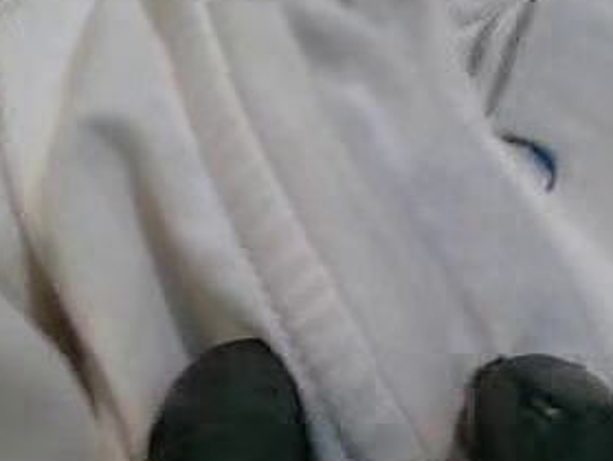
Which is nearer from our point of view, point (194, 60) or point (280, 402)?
point (280, 402)

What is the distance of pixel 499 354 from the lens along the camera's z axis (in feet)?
0.34

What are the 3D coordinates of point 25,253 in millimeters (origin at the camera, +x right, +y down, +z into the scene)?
(-34, 3, 106)

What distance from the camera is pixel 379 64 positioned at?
130 millimetres

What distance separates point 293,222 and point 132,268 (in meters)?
0.02

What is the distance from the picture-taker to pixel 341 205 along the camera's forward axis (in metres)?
0.10

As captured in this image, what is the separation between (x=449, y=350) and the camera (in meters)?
0.10

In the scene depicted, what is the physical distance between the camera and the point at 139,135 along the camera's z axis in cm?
10.9

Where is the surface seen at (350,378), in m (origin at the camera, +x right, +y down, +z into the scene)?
(0.004, 0.016, 0.093)

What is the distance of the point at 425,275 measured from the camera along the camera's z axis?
104mm

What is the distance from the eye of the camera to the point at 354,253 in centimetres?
10.1

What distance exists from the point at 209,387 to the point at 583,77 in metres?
0.09

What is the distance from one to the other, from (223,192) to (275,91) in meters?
0.01

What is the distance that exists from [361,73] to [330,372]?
0.165ft

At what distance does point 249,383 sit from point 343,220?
0.081 feet

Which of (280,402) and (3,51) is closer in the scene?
(280,402)

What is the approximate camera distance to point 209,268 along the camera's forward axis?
0.10 m

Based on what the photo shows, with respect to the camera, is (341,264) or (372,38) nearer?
(341,264)

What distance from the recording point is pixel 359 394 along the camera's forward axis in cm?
9.2

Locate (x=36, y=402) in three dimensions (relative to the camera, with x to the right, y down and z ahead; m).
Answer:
(-0.027, 0.017, 0.086)
